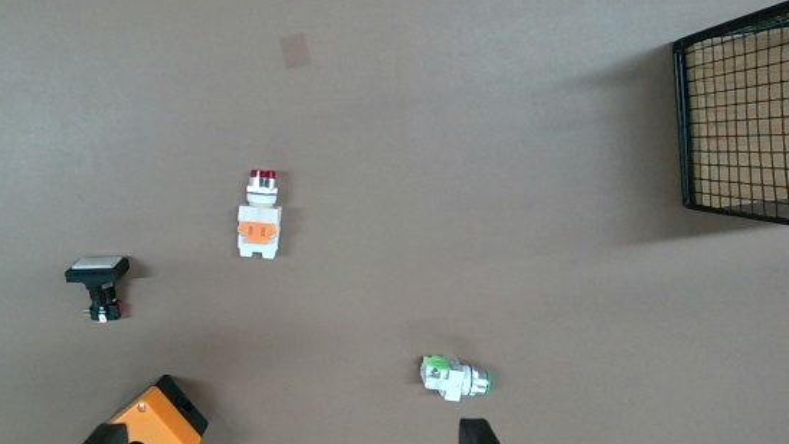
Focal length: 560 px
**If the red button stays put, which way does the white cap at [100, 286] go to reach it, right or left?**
right

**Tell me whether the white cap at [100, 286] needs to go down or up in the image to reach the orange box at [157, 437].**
down

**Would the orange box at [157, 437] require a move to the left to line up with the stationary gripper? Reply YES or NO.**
NO

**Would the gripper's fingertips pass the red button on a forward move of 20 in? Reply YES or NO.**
YES

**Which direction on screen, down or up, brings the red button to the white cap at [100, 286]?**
down

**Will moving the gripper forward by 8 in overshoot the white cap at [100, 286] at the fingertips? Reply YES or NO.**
NO

